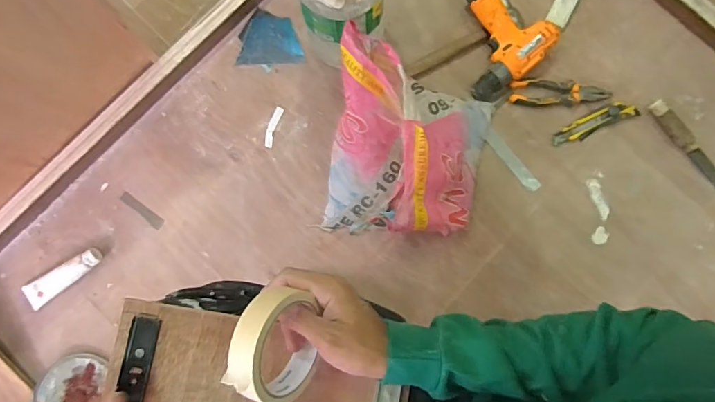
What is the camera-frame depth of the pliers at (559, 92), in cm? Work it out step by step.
Edge pixels: (509, 90), (611, 98)
Physical span across the view ≈ 20.2 cm
Span in the image = sqrt((611 - 509)^2 + (98 - 90)^2) = 102 px
Focal length ≈ 470 px
Distance = focal length * physical span / span in the image = 470 * 20.2 / 102 = 93.1 cm
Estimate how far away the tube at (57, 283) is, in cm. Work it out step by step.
Edge pixels: (26, 300), (101, 252)
Physical span across the view ≈ 17.1 cm
Span in the image = sqrt((101 - 26)^2 + (300 - 252)^2) = 89 px
Distance = focal length * physical span / span in the image = 470 * 17.1 / 89 = 90.3 cm
